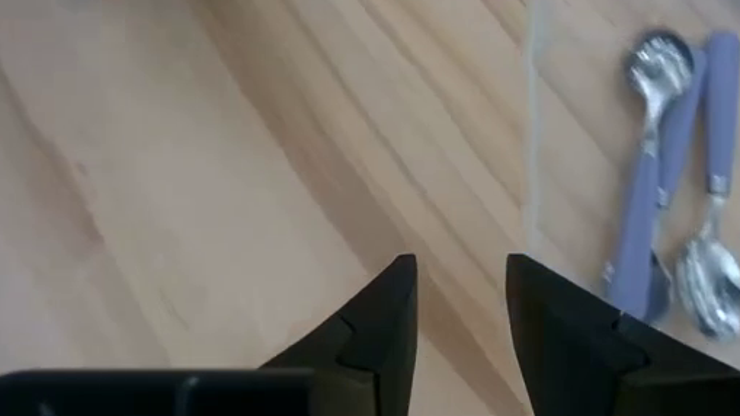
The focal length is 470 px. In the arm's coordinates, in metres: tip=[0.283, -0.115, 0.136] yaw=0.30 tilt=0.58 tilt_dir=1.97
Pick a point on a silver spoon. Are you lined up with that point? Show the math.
Silver spoon: pixel (710, 277)
Going straight down, the gripper lands at: (462, 283)
Offset right in the image ~ 0.131 m
Offset up in the image ~ 0.003 m
Image right, in the arm's axes = (cos(yaw), sin(yaw)) = (cos(0.30), sin(0.30)) = (0.955, 0.296)
Image up, in the arm's axes = (-sin(yaw), cos(yaw)) = (-0.296, 0.955)
Move = offset right * image right + offset up * image up = 0.131 * (0.955, 0.296) + 0.003 * (-0.296, 0.955) = (0.124, 0.042) m
New position = tip + move = (0.283, -0.115) + (0.124, 0.042) = (0.407, -0.073) m
Length of the move = sqrt(0.124**2 + 0.042**2) = 0.131 m
Lined up (within 0.02 m)? 0.131 >= 0.02, so no
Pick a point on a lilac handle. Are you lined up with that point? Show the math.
Lilac handle: pixel (723, 47)
Going straight down, the gripper lands at: (462, 283)
Offset right in the image ~ 0.152 m
Offset up in the image ~ 0.133 m
Image right, in the arm's axes = (cos(yaw), sin(yaw)) = (cos(0.30), sin(0.30)) = (0.955, 0.296)
Image up, in the arm's axes = (-sin(yaw), cos(yaw)) = (-0.296, 0.955)
Move = offset right * image right + offset up * image up = 0.152 * (0.955, 0.296) + 0.133 * (-0.296, 0.955) = (0.106, 0.172) m
New position = tip + move = (0.283, -0.115) + (0.106, 0.172) = (0.389, 0.057) m
Length of the move = sqrt(0.106**2 + 0.172**2) = 0.202 m
Lined up (within 0.02 m)? 0.202 >= 0.02, so no
